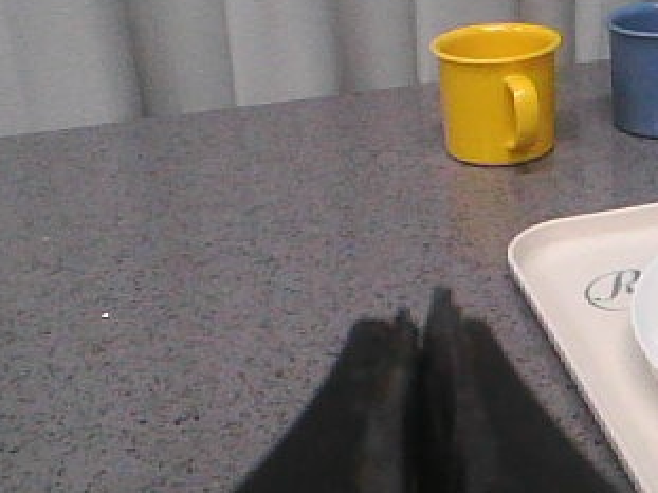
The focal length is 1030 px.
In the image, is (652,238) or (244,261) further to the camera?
(244,261)

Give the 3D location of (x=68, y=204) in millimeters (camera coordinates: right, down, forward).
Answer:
(-155, -26, 639)

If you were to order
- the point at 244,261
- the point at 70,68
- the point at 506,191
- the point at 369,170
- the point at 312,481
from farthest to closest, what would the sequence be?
the point at 70,68 → the point at 369,170 → the point at 506,191 → the point at 244,261 → the point at 312,481

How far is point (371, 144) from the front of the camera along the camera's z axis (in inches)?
26.62

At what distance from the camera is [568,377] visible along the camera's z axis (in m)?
0.411

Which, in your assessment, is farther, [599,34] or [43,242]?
[599,34]

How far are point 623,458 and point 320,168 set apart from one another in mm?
339

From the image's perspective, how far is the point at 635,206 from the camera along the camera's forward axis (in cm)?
54.8

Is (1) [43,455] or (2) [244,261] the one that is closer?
(1) [43,455]

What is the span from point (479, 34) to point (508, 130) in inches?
3.09

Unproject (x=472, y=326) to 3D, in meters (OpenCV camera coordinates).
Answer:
(0.017, 0.009, 0.121)

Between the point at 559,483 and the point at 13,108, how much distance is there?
73.4 centimetres

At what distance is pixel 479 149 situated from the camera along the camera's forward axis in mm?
620

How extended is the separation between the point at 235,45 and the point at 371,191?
0.216 m

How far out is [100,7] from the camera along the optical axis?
740 mm

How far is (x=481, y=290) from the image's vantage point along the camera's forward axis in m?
0.482

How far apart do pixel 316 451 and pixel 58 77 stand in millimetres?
708

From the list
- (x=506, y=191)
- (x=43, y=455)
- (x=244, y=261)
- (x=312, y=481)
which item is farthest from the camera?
(x=506, y=191)

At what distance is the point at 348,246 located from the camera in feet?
1.784

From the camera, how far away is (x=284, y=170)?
65.1 centimetres

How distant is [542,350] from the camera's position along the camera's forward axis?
1.415ft

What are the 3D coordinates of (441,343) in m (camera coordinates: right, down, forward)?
(0.013, 0.011, 0.117)

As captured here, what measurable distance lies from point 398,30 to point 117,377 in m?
0.417
